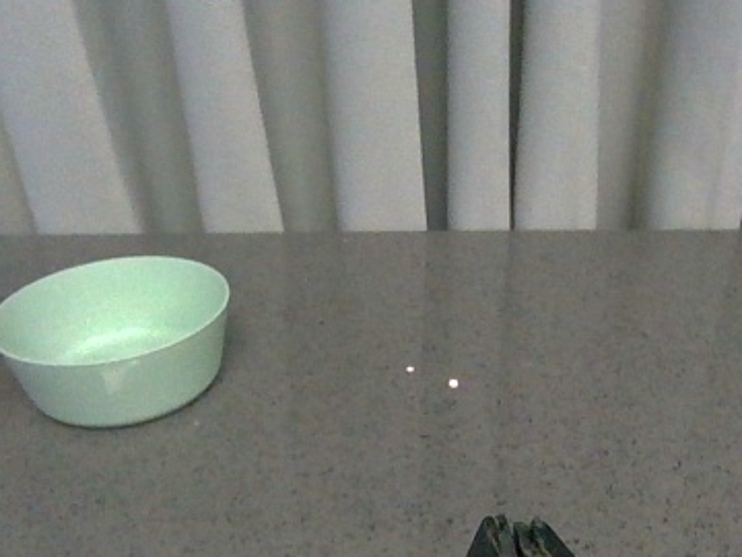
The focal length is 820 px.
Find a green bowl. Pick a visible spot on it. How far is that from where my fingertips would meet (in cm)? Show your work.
Where the fingertips would meet: pixel (481, 536), depth ≈ 10.0 cm
Green bowl: pixel (112, 341), depth ≈ 47.5 cm
Forward = object depth − fingertip depth = 47.5 − 10.0 = 37.5 cm
Right of the fingertips ≈ -18.5 cm
Down from the fingertips ≈ -2.9 cm
Straight-line distance = √(forward² + right² + down²) = √(37.5² + (-18.5)² + (-2.9)²) = 41.9 cm
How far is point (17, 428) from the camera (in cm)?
40.8
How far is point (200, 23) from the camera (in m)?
0.54
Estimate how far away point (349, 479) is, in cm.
37.1
